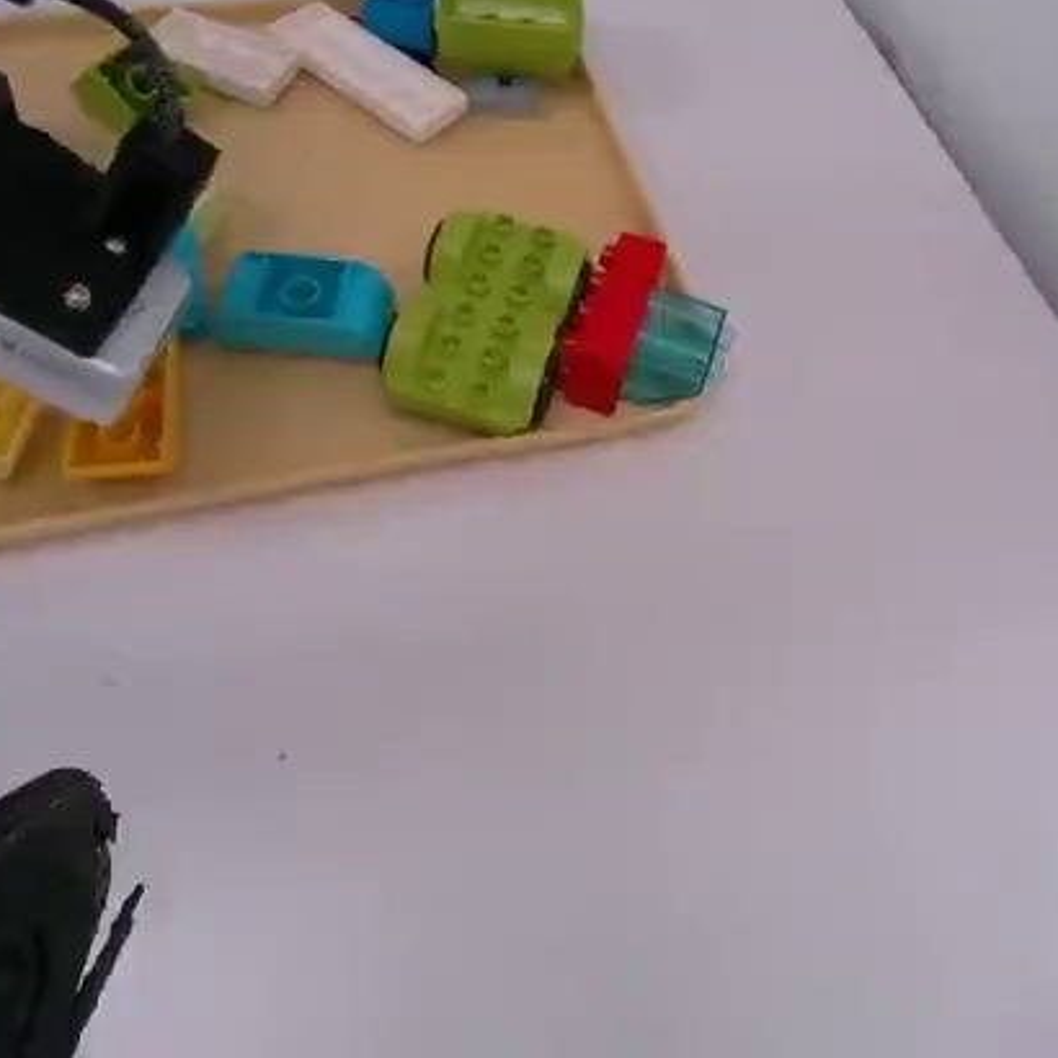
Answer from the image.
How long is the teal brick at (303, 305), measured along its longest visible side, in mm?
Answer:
61 millimetres
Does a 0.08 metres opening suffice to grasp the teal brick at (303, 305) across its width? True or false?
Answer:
true
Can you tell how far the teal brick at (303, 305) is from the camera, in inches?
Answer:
14 inches
